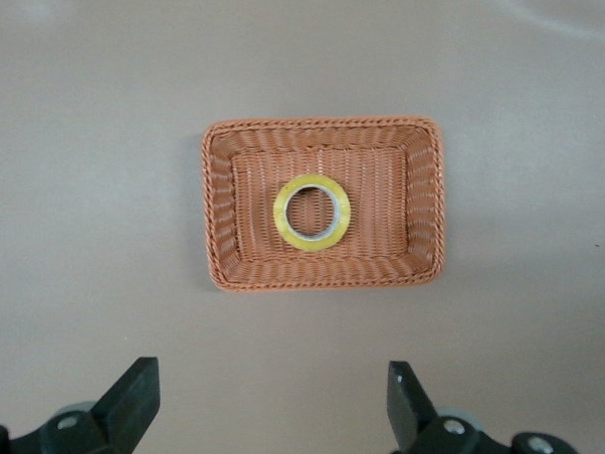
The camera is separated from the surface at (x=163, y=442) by 635 millimeters.
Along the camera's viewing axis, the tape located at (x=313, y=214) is 624 millimeters out.
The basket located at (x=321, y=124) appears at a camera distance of 552 millimeters.
